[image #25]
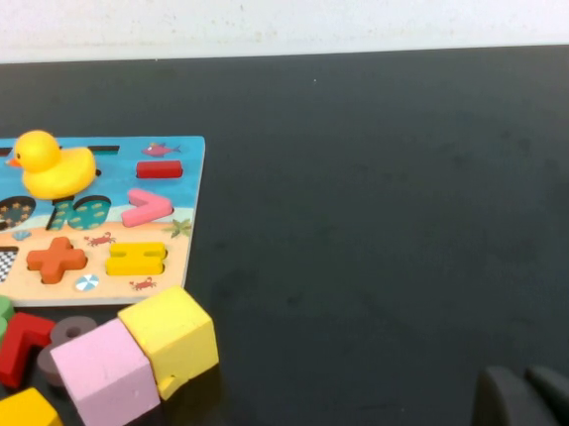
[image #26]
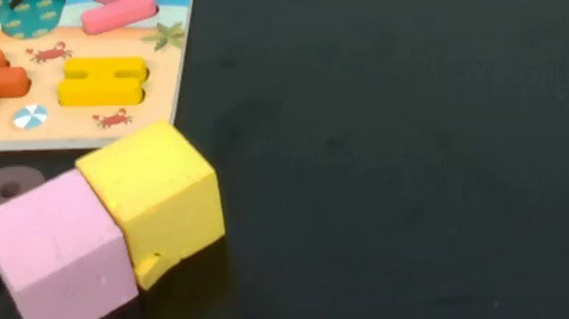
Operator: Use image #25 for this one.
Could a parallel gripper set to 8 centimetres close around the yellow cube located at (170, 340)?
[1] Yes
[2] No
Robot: [1] Yes
